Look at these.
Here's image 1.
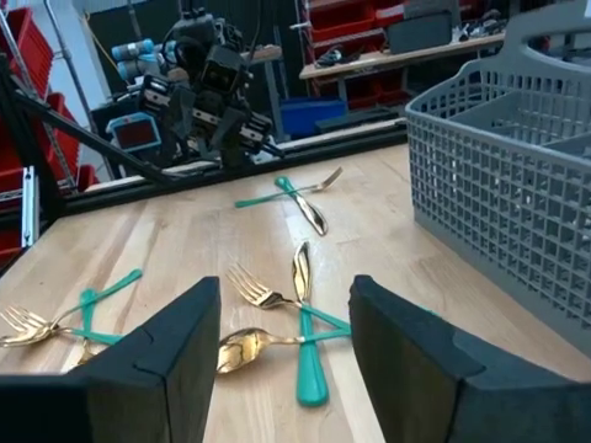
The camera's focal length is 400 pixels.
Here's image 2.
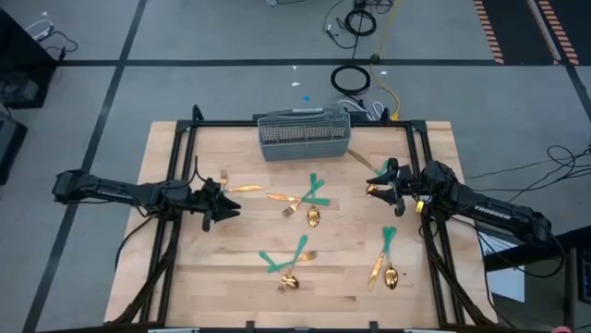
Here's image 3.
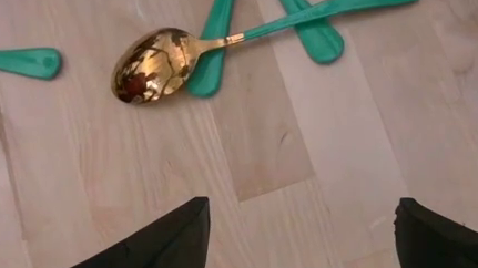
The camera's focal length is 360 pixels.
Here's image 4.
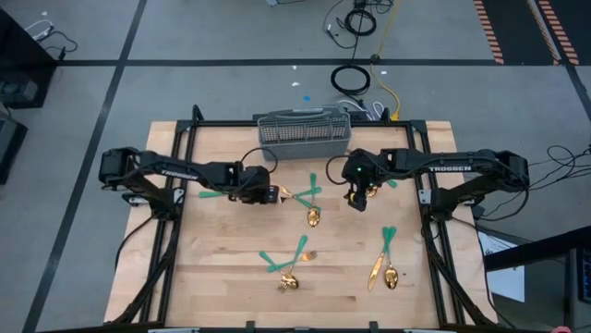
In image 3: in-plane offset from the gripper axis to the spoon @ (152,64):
left by 81 mm; up by 27 mm
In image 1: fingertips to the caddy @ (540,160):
238 mm
